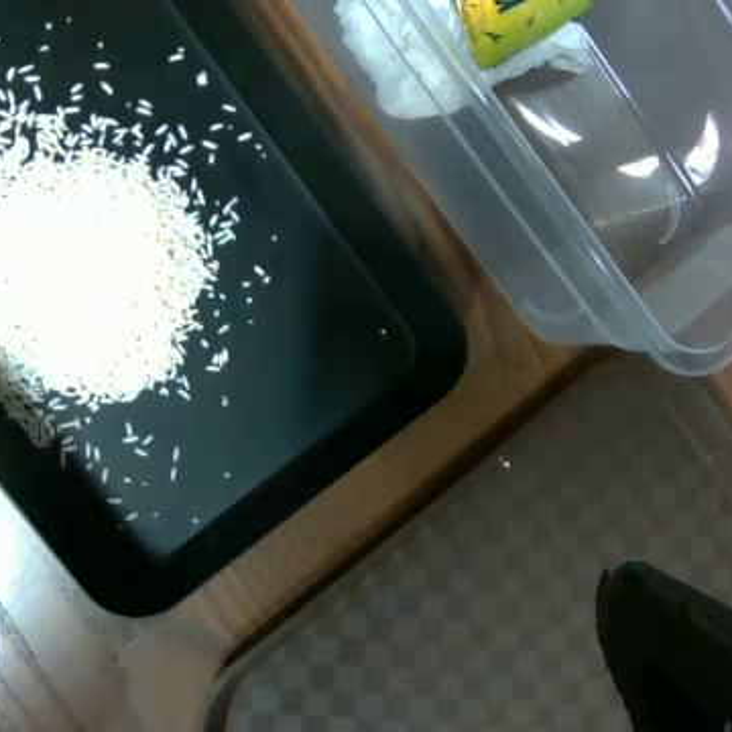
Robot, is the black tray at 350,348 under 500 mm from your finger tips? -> Yep.
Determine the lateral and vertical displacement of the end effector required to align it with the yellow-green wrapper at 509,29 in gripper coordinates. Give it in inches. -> Move 3.6 in right and 3.1 in up.
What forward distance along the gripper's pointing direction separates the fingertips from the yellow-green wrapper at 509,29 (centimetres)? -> The yellow-green wrapper at 509,29: 23.7 cm.
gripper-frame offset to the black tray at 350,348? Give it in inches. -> Shift 1.1 in right, 2.2 in down and 8.3 in forward.
